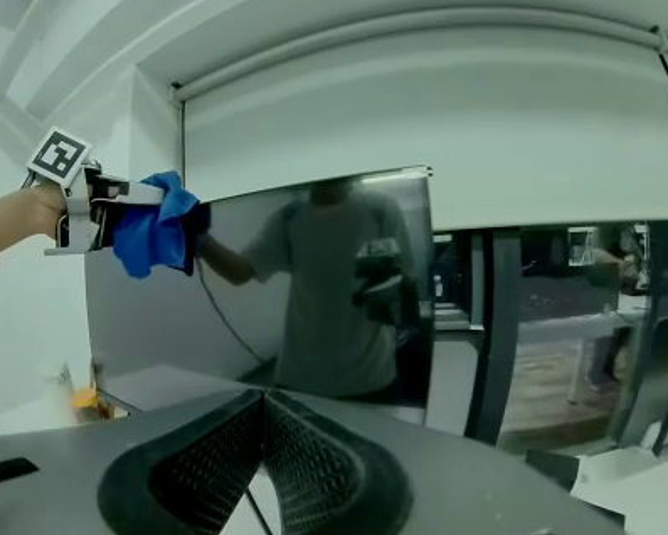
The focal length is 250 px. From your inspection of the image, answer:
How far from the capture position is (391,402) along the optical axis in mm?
265

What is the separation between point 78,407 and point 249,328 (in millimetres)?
543

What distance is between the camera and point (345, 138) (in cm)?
64.5

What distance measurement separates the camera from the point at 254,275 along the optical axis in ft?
0.95

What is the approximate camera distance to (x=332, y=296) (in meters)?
0.27

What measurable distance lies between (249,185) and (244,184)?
1.9cm

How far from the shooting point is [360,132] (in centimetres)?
63.8

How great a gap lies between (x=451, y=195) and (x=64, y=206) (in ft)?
2.43

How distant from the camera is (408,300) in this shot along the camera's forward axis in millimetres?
261

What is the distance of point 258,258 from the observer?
28.7 centimetres

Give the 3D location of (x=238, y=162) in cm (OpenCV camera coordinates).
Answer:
(-28.0, -32.6, 70.1)

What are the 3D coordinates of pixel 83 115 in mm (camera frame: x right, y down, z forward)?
(-936, -626, 591)

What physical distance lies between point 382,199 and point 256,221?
143 mm

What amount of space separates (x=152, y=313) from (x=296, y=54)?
31.98 inches

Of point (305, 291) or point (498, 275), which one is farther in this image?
point (498, 275)

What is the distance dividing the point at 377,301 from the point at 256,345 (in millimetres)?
153

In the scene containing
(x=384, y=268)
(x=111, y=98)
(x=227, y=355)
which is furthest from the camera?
(x=111, y=98)

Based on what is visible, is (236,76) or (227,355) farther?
(236,76)

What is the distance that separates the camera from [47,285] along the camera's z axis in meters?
0.65

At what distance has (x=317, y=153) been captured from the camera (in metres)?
0.66

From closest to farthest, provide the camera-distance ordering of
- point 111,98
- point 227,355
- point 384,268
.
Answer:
point 384,268, point 227,355, point 111,98

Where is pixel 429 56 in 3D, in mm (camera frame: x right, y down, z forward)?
(295, -564, 590)

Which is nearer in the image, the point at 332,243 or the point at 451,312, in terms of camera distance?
the point at 332,243
